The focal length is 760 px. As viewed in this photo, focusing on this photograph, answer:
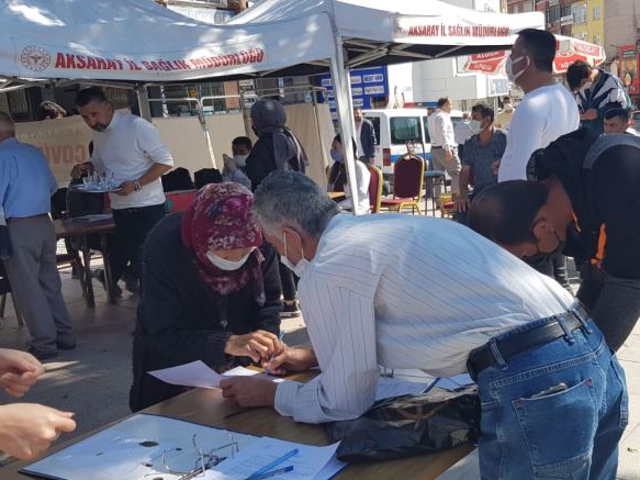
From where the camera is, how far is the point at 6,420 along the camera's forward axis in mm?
1402

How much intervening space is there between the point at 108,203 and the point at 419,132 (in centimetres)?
789

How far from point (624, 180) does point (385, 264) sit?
0.67 metres

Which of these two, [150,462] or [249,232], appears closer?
[150,462]

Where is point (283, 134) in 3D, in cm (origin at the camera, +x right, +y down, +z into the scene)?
(-29, -87, 629)

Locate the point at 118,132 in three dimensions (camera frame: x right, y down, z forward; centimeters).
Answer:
(-160, -85, 616)

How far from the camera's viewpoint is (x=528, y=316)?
5.41 ft

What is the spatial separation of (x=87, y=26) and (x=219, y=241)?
313 cm

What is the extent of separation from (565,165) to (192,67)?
3.87 m

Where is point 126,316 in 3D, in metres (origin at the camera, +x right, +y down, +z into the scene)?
(-1.69, 0.67, 6.82)

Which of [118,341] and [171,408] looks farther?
[118,341]

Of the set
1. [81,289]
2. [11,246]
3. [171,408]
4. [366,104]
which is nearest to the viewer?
[171,408]

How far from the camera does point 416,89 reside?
24838 millimetres

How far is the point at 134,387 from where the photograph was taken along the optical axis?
110 inches

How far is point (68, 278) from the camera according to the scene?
28.8 ft

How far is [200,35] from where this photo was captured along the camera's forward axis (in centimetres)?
544

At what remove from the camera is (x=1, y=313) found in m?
7.13

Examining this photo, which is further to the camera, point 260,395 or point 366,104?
point 366,104

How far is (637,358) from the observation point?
180 inches

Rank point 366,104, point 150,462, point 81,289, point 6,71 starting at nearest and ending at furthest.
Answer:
point 150,462
point 6,71
point 81,289
point 366,104

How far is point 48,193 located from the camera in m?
5.68

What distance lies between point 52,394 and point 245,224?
2980 mm

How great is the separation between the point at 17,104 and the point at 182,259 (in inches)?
601
